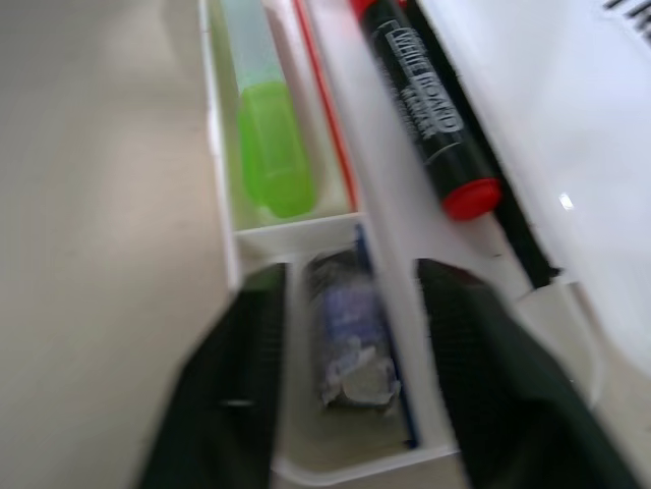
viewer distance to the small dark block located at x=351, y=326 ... 4.0 in
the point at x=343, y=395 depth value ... 3.8 in
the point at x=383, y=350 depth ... 3.9 in
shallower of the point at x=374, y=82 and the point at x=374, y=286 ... the point at x=374, y=286
